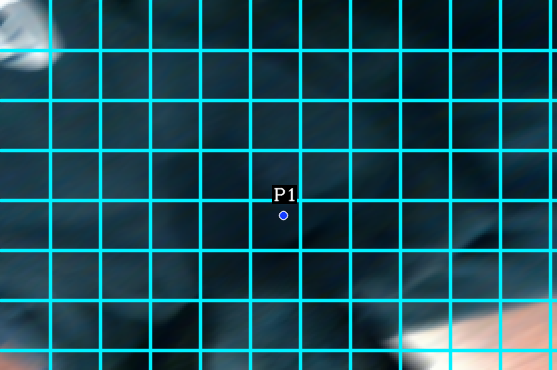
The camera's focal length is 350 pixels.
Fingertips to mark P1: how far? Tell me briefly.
I estimate 2.9 cm.

